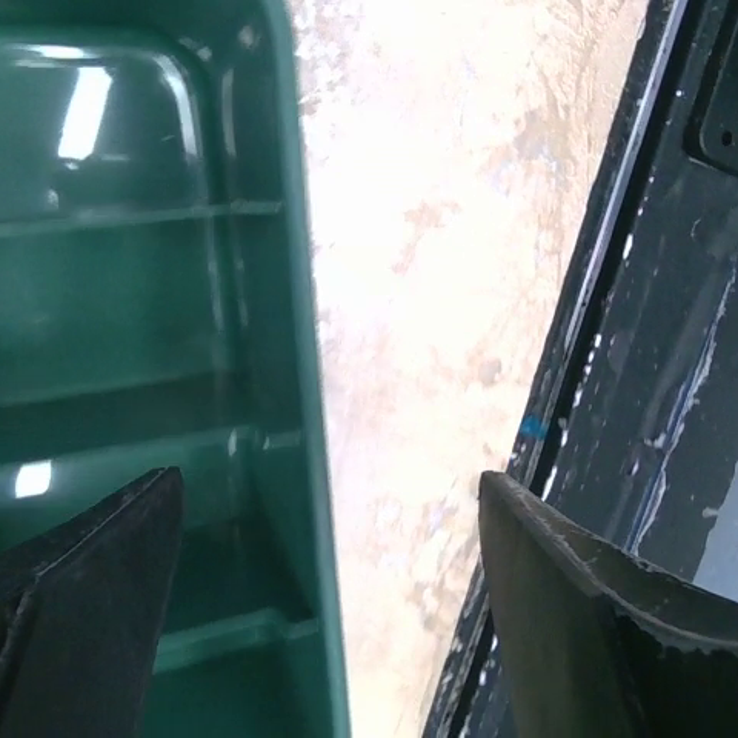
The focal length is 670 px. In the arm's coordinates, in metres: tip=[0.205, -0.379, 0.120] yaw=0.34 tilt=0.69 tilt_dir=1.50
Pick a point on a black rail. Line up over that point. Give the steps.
Black rail: pixel (655, 386)
Going straight down, the gripper lands at: (300, 443)
Error right in the image ~ 0.193 m
Error up in the image ~ -0.017 m, after correcting for the viewing angle (in raw pixels, the point is above the landing spot)
Image right, in the arm's axes = (cos(yaw), sin(yaw)) = (cos(0.34), sin(0.34)) = (0.943, 0.333)
Image up, in the arm's axes = (-sin(yaw), cos(yaw)) = (-0.333, 0.943)
Move = error right * image right + error up * image up = 0.193 * (0.943, 0.333) + (-0.017) * (-0.333, 0.943) = (0.188, 0.048) m
Goal = tip + move = (0.205, -0.379) + (0.188, 0.048) = (0.393, -0.331) m
Length of the move = sqrt(0.188**2 + 0.048**2) = 0.194 m
Lined up to begin with (within 0.02 m)? 0.194 >= 0.02, so no
